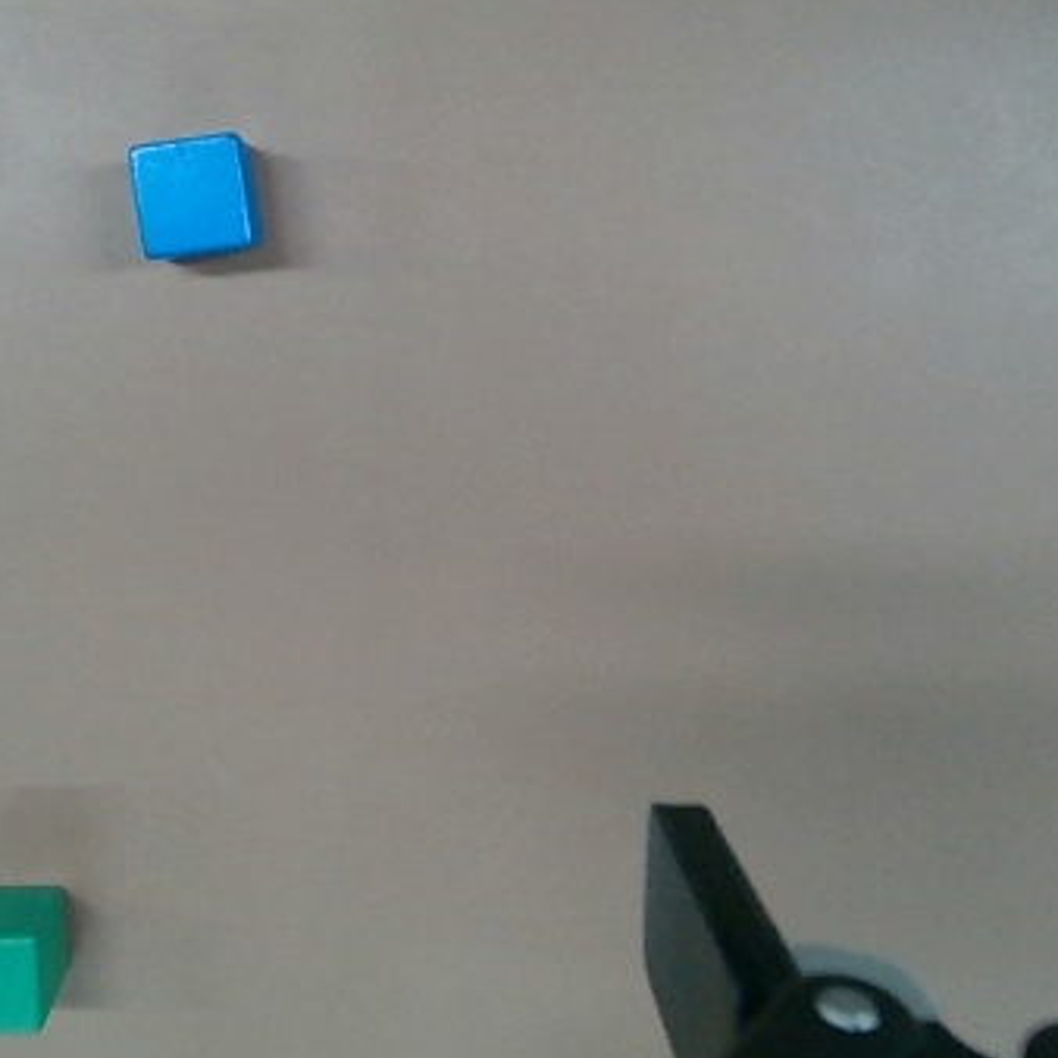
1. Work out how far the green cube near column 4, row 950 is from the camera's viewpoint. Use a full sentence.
Judging by eye, the green cube near column 4, row 950 is 22.2 inches from the camera.
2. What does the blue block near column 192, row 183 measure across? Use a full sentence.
The width of the blue block near column 192, row 183 is 2.1 inches.
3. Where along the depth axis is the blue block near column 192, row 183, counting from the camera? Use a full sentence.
Measured from the camera, the blue block near column 192, row 183 is 21.0 inches away.
